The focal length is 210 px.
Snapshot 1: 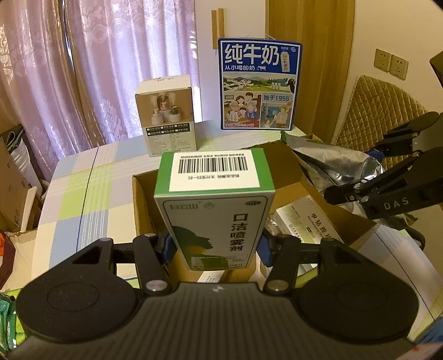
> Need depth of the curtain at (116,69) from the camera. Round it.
1.11 metres
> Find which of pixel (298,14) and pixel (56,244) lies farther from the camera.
Pixel (298,14)
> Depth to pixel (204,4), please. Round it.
0.85 metres
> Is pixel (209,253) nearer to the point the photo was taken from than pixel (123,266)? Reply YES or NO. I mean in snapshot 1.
YES
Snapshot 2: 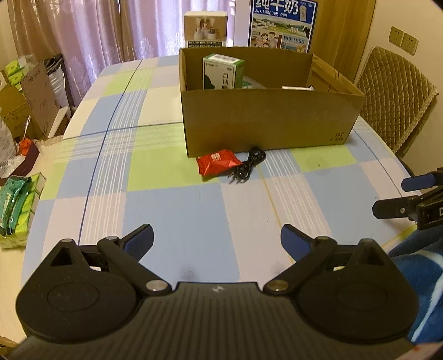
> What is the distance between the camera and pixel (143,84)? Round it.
0.53 metres
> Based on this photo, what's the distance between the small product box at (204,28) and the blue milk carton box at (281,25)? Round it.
0.27 metres
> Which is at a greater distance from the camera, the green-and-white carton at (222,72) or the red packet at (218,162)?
The red packet
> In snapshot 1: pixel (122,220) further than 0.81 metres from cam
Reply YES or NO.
NO
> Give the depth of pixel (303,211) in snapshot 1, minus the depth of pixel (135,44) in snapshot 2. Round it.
-0.90 metres
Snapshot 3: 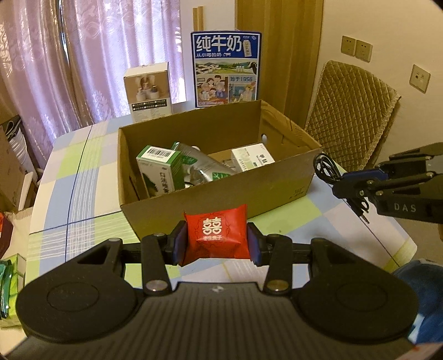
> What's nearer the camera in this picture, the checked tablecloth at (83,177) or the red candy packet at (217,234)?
The red candy packet
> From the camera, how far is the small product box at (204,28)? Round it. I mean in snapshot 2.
0.51 metres
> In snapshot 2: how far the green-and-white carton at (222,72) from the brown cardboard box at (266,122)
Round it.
0.10 metres
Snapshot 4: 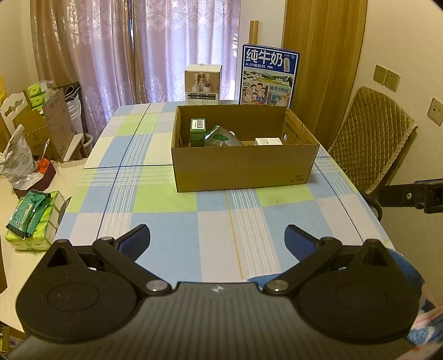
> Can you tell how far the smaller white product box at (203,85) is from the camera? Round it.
0.71 metres
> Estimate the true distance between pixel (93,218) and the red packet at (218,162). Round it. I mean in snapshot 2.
0.21 metres
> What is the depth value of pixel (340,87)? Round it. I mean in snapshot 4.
0.94 metres
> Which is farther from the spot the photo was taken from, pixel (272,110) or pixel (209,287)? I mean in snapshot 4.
Pixel (272,110)
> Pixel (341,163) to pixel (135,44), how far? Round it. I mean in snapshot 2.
1.53 metres
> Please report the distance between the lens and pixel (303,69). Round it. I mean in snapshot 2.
0.45 metres
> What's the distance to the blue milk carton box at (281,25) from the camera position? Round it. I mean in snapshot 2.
0.54 metres
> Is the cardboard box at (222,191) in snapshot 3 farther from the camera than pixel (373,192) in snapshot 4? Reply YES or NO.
NO
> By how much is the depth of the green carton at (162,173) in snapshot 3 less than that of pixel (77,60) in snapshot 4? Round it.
0.96 metres
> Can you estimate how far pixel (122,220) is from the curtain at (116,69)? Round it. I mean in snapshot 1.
1.18 metres
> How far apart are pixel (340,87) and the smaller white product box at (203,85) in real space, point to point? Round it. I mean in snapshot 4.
0.79 metres
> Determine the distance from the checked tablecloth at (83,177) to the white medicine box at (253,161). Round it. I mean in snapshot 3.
0.42 metres
